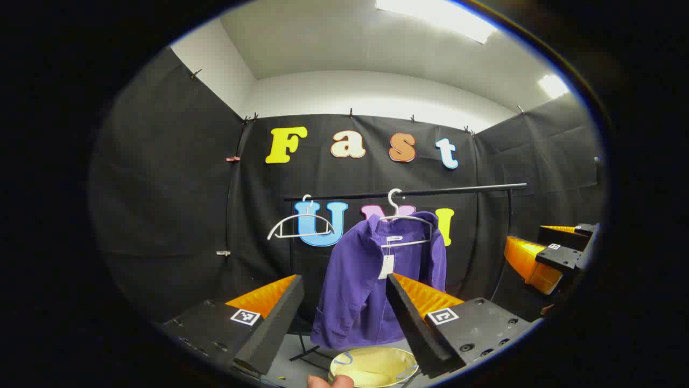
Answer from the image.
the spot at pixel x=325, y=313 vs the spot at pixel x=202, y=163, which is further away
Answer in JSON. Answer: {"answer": "spot at pixel x=202, y=163"}
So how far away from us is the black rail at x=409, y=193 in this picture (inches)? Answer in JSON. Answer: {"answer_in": 20.0}
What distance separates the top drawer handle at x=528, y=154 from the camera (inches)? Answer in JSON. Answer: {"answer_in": null}
